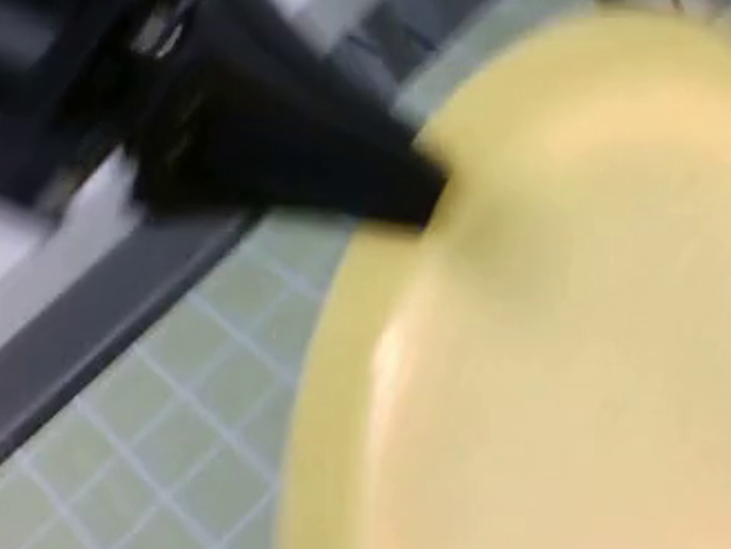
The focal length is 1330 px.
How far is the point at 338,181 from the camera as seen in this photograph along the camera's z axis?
13.20 inches

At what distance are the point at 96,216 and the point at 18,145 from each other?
469mm

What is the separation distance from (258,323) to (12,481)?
150 millimetres

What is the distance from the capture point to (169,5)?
316 millimetres

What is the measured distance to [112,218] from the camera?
78.0 centimetres

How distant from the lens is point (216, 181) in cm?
33.1

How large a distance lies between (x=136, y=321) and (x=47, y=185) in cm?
48.9

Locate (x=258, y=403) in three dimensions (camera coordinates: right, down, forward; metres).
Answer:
(-0.051, 0.062, 0.647)

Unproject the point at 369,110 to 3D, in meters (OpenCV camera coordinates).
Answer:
(0.001, -0.041, 0.333)

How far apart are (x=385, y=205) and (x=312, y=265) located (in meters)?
0.352

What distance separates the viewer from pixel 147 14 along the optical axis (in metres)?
0.312

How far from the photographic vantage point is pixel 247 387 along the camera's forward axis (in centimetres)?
65.7

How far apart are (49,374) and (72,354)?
1.7 cm

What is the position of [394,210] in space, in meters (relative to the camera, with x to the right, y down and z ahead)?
(0.007, -0.017, 0.342)

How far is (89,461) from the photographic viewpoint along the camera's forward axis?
26.65 inches

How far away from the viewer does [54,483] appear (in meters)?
0.679

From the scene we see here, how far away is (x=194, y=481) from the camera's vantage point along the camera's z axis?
635mm
